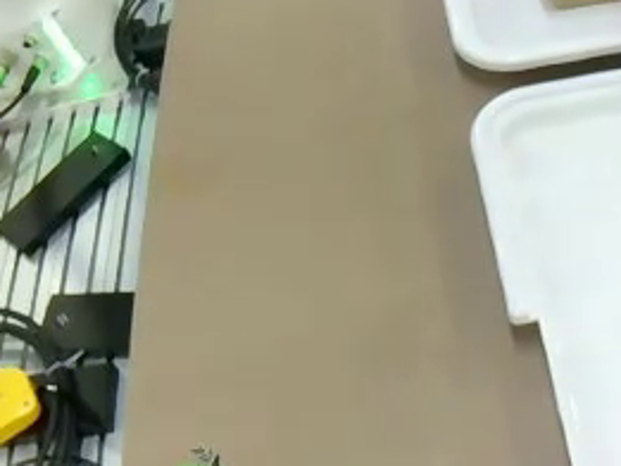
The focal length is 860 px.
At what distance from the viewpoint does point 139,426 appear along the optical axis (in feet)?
1.671

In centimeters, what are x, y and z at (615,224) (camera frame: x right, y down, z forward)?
(18.3, -0.5, 49.9)

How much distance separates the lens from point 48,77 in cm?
96.7

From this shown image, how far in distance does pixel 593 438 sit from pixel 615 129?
22.1 cm

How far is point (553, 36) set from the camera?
0.614 metres

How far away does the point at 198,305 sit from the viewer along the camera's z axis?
1.825ft

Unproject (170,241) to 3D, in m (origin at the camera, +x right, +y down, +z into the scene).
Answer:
(-0.098, 0.006, 0.597)

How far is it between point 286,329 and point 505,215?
0.491 ft

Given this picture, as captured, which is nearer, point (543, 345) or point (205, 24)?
point (543, 345)

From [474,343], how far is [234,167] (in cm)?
23.4

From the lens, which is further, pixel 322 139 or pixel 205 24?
pixel 205 24

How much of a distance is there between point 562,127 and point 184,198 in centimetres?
27.0

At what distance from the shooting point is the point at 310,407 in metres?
0.486

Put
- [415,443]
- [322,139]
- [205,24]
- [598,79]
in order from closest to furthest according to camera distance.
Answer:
[415,443] < [598,79] < [322,139] < [205,24]

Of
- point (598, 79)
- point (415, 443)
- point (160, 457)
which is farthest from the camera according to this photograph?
point (598, 79)

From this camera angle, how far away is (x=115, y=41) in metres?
0.970

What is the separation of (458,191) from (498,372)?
0.138m

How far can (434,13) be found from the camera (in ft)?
2.224

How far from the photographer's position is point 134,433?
1.663 feet

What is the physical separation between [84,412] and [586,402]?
421 mm

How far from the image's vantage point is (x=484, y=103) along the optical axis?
0.603 meters

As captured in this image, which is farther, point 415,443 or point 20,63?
point 20,63

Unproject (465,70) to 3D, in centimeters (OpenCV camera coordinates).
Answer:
(11.3, -12.2, 62.7)
